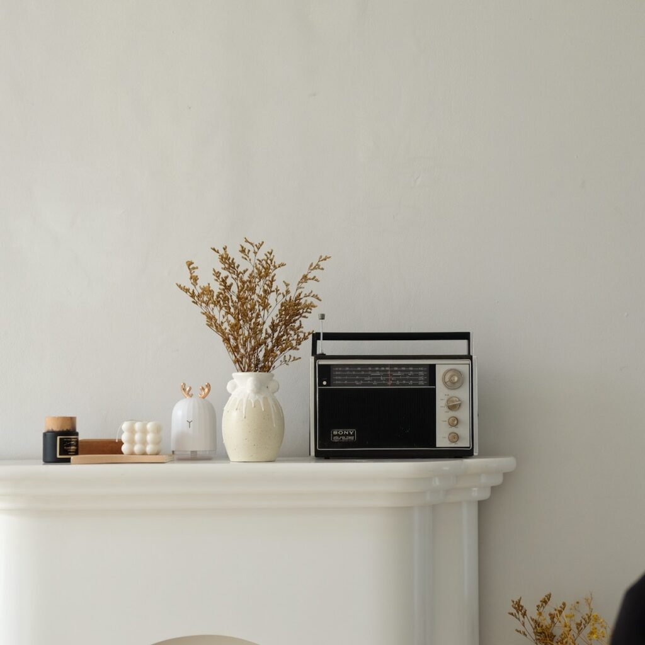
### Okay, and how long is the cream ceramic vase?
Approx. 13 cm.

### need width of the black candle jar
Approx. 5 cm.

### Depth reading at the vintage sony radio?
Approx. 179 cm.

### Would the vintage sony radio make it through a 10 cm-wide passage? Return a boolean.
False

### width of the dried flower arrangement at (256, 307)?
Approx. 22 cm.

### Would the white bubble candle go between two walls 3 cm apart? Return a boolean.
False

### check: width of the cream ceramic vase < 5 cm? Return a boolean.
False

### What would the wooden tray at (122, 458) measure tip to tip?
Approx. 15 cm.

